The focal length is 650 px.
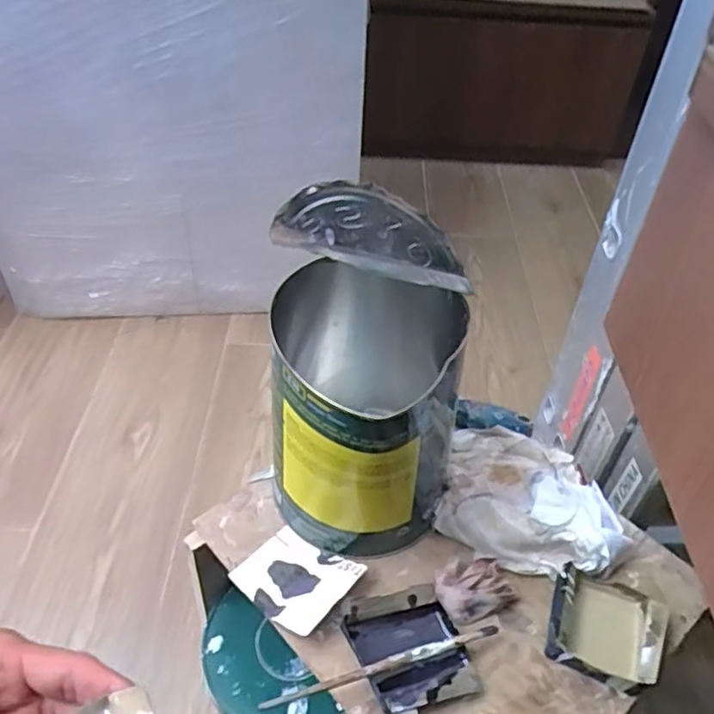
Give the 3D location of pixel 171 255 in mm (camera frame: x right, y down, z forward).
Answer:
(-312, -172, 1096)

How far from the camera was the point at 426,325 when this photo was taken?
0.575 meters

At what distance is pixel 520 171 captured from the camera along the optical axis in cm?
154.8

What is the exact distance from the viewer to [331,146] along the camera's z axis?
104.4 cm

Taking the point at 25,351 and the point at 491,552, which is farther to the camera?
the point at 25,351

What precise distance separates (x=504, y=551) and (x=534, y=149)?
1279 millimetres

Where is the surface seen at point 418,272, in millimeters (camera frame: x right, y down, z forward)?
(43, -59, 451)

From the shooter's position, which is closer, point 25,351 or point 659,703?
point 659,703

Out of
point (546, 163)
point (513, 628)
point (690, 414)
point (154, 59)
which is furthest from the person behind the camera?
point (546, 163)

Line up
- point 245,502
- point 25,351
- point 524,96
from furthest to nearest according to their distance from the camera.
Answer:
point 524,96 → point 25,351 → point 245,502

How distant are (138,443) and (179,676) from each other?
361 millimetres

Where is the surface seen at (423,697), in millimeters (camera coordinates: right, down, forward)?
(48, 245, 469)

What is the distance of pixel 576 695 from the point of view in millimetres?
491

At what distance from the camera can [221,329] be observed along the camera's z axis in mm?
1173

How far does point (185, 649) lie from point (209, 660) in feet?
0.670

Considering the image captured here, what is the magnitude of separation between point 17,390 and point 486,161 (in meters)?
1.170

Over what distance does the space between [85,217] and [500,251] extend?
0.775 m

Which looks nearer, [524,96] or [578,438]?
[578,438]

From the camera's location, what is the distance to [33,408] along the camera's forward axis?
1.039 m

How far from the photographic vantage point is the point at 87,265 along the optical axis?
106.5 cm

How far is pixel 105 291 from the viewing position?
43.68 inches

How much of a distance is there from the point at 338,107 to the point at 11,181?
492 millimetres

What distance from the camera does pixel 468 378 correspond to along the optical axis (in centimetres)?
117.7
